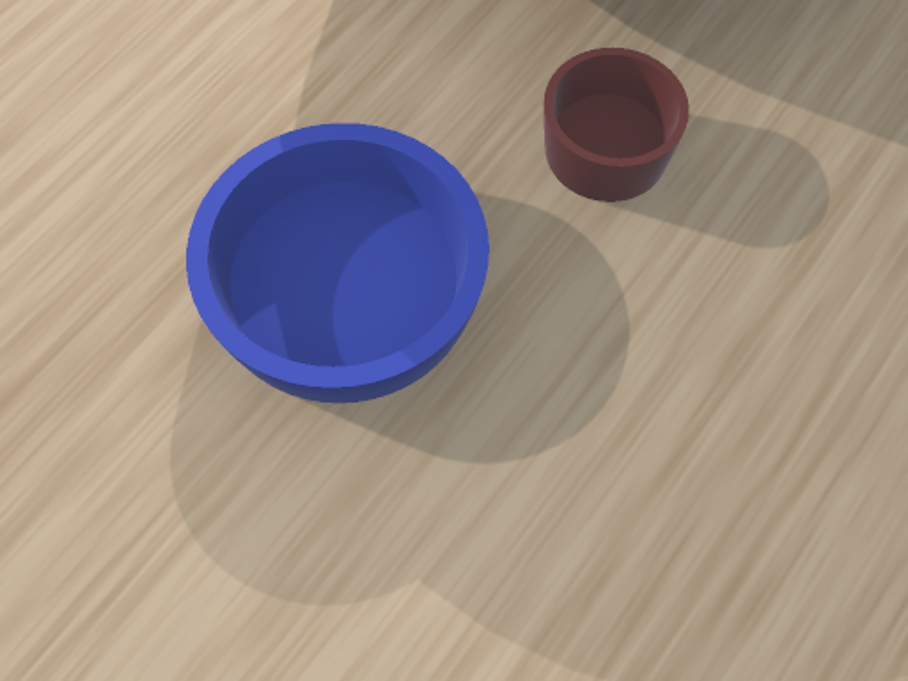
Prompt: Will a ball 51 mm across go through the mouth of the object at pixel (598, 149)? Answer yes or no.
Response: no

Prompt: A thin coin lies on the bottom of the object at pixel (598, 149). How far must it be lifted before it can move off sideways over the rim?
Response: 14 mm

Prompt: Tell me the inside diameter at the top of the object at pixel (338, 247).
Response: 60 mm

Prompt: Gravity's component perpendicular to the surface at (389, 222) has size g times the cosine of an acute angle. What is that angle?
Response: 0°

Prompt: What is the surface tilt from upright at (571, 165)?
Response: 5°

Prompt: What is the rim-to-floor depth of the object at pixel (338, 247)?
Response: 15 mm

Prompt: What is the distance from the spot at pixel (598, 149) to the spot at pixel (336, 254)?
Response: 72 mm

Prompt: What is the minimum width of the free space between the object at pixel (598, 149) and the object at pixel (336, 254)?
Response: 25 mm

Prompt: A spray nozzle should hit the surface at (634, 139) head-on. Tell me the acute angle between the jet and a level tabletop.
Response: 90°

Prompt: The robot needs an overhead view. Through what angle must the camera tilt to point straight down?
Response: 25°

